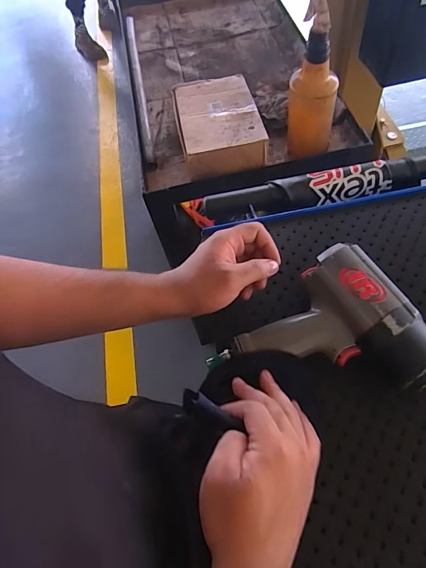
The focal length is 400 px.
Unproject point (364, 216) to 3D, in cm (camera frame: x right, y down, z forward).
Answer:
(20.3, -9.0, 51.4)

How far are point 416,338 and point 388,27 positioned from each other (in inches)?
41.59

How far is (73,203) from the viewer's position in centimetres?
204.7

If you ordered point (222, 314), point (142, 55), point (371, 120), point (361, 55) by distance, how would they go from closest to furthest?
1. point (222, 314)
2. point (142, 55)
3. point (361, 55)
4. point (371, 120)

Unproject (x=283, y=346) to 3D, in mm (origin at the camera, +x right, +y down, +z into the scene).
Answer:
(73, 64, 417)

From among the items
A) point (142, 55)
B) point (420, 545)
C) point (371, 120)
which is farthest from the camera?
point (371, 120)

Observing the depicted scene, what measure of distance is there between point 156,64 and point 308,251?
2.617 ft

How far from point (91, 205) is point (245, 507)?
6.315 ft

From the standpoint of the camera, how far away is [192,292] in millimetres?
398

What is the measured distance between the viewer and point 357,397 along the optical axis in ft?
1.322

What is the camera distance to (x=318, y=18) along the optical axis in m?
0.558

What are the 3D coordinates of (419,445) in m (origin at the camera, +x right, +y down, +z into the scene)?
(0.199, 0.154, 0.385)

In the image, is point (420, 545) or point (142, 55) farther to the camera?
point (142, 55)

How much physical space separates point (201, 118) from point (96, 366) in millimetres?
498

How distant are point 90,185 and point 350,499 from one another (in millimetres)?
1939

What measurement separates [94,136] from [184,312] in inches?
79.96

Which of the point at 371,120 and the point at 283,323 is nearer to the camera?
the point at 283,323

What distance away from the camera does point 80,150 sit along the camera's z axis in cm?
214.3

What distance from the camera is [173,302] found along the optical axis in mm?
402

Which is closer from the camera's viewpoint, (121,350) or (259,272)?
(259,272)

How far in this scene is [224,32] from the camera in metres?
1.063

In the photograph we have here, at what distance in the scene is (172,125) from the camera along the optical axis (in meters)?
0.893

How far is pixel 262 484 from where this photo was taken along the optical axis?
290 millimetres
